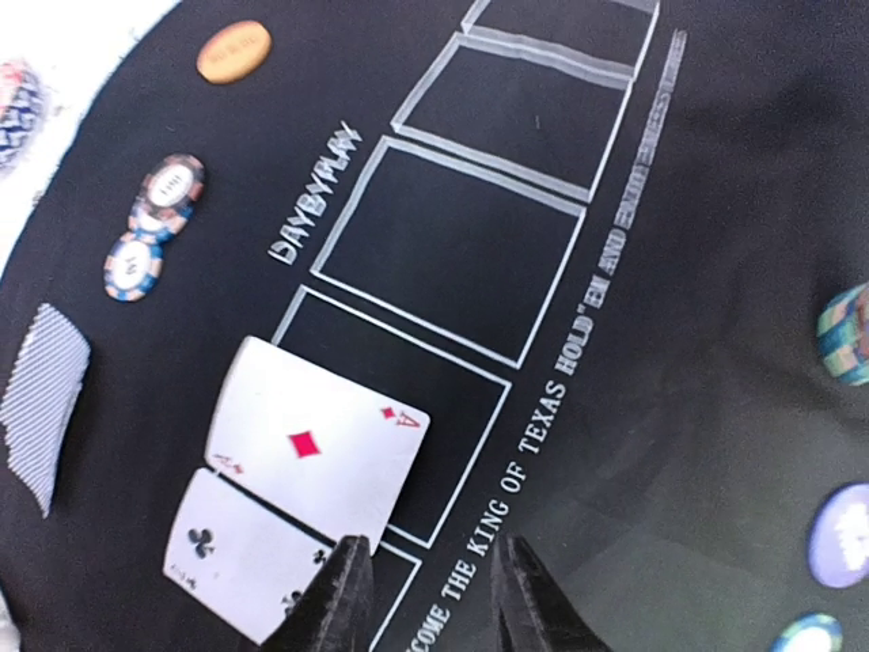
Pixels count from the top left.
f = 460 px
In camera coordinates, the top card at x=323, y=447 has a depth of 0.17 m.
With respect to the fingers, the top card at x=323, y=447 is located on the left.
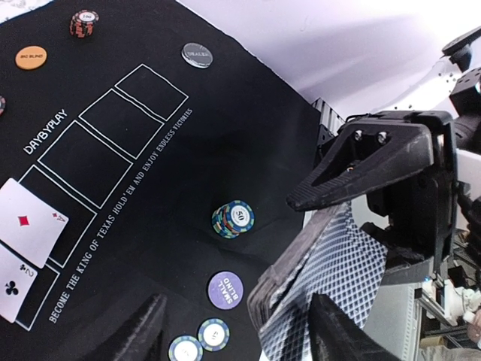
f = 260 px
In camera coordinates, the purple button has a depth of 0.29 m.
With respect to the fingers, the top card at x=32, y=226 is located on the left.
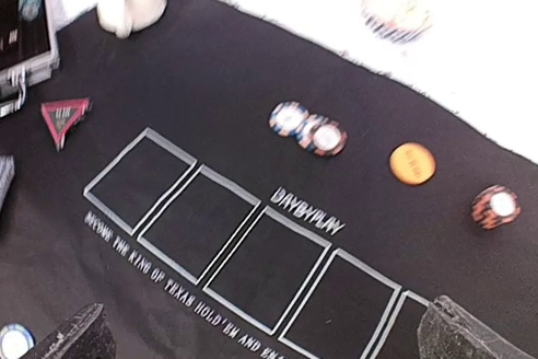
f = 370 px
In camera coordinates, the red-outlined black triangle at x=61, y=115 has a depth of 0.38 m.
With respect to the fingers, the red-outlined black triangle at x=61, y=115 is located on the left.
